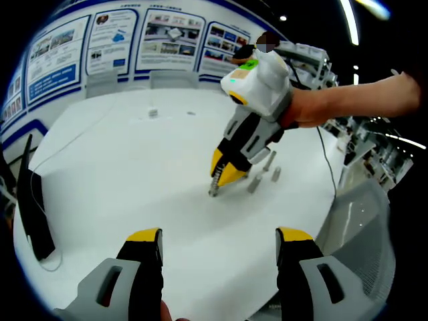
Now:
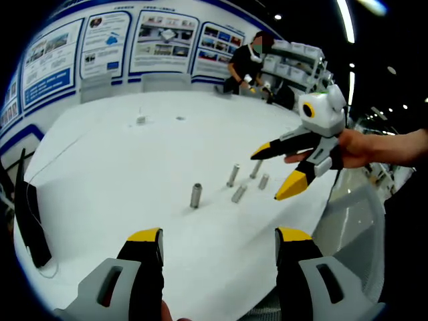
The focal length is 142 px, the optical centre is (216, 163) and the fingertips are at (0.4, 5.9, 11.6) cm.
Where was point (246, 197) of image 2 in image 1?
[260, 188]
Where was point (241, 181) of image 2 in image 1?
[255, 173]
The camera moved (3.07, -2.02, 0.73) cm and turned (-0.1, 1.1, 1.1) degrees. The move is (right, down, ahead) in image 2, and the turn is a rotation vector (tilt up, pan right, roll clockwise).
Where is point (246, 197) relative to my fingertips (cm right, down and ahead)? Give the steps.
Match in image 1: (260, 188)
Lens distortion: too large to triangulate
Estimated depth ≈ 30.1 cm
Right of the camera ≈ 6.4 cm
Down from the camera ≈ 7.4 cm
Offset = (right, down, depth) - fingertips = (6.4, 7.4, 30.1) - (0.4, 5.9, 11.6) = (6.0, 1.5, 18.5) cm
Would closing now pinch that exact spot? no
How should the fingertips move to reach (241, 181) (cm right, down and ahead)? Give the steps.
Match in image 1: (255, 173)
Lens distortion: too large to triangulate
Estimated depth ≈ 33.9 cm
Right of the camera = (x - centre x) * depth / focal length = (241 - 216) * 33.9 / 142 = 6.0 cm
Down from the camera = (y - centre y) * depth / focal length = (181 - 163) * 33.9 / 142 = 4.3 cm
Offset = (right, down, depth) - fingertips = (6.0, 4.3, 33.9) - (0.4, 5.9, 11.6) = (5.6, -1.6, 22.3) cm
Would closing now pinch that exact spot? no
